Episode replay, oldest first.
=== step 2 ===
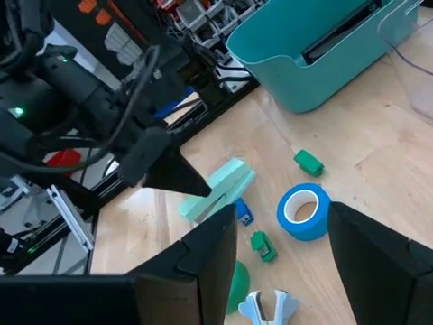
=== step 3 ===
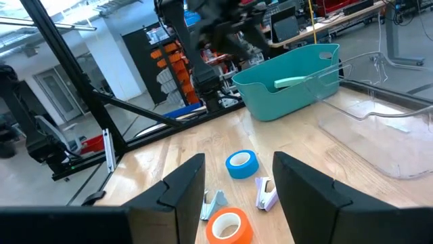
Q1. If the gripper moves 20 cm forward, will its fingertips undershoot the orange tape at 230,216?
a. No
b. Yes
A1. a

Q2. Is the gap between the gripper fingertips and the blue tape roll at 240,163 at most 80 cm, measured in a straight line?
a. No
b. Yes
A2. b

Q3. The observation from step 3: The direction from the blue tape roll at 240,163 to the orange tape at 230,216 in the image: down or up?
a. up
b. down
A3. b

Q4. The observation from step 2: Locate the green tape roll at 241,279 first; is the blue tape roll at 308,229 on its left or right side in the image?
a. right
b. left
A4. a

